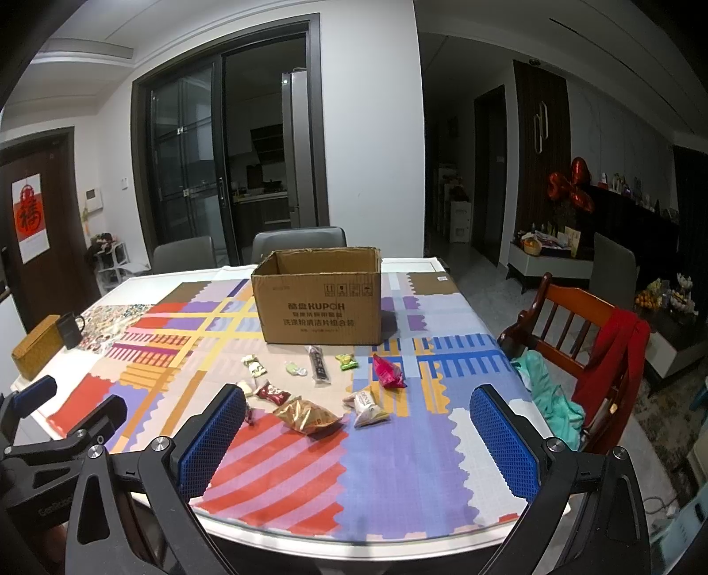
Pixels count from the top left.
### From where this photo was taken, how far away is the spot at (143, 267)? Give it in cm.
177.1 centimeters.

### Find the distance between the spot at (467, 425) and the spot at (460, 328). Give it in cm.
25.2 centimeters.

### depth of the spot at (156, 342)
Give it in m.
0.541 meters.

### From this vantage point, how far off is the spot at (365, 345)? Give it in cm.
52.0 centimeters.

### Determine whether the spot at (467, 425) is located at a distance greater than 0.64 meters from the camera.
Nope.

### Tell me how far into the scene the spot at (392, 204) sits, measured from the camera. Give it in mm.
1570 millimeters.

